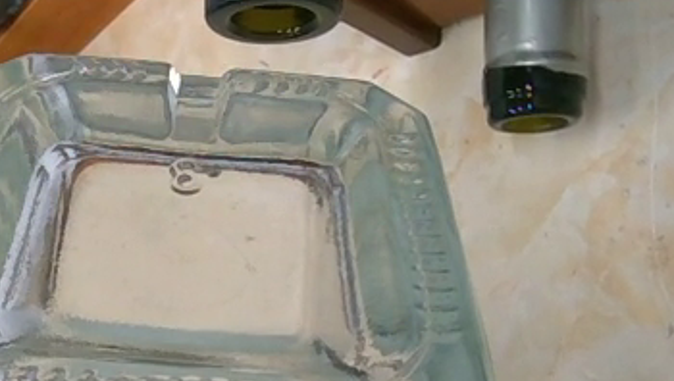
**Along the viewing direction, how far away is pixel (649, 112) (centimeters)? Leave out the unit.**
27

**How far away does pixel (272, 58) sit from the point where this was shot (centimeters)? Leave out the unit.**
40

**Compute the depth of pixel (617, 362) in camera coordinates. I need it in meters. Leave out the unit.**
0.26

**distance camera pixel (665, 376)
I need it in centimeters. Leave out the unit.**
25

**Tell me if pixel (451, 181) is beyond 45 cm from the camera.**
No.

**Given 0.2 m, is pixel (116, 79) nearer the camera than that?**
Yes.

